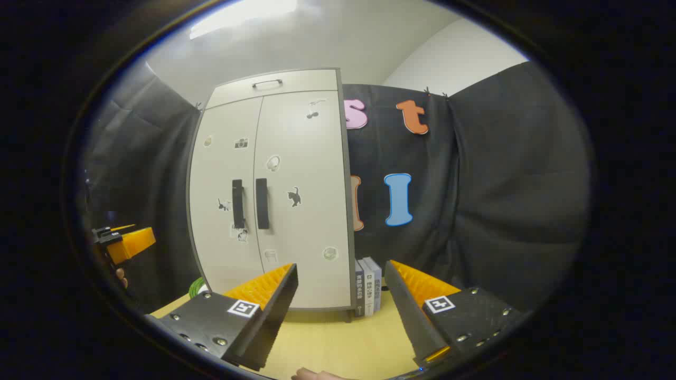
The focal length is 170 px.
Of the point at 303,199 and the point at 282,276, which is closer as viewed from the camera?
the point at 282,276

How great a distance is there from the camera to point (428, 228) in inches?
35.57

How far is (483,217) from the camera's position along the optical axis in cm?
56.9

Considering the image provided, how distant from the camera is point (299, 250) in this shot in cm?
44.1

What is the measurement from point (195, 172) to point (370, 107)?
3.307 feet

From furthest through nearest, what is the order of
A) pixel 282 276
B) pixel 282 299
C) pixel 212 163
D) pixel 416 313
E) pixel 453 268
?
pixel 453 268 > pixel 212 163 > pixel 282 276 > pixel 282 299 > pixel 416 313

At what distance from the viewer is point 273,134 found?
0.454m

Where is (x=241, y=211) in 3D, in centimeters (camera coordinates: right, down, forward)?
(-26.7, 5.5, 40.3)

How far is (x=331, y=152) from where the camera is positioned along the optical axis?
18.16 inches

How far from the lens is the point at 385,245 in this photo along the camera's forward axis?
3.091ft

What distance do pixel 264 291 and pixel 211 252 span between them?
51.8 centimetres

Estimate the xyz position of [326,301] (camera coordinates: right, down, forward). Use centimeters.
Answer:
(-4.2, 38.7, 43.6)

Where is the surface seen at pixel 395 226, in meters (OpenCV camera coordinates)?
(0.327, 0.212, 0.933)

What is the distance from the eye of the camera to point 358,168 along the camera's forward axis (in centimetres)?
92.5

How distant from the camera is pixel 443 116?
0.831 m

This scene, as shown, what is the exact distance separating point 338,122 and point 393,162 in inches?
21.81

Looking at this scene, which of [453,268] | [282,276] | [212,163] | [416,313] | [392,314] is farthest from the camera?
[453,268]

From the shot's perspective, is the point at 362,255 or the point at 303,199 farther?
the point at 362,255

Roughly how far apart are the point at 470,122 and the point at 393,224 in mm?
809

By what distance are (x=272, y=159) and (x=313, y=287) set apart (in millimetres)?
450

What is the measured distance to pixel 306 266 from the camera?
1.442 feet

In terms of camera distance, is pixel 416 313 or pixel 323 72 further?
pixel 323 72

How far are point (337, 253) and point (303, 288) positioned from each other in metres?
0.177
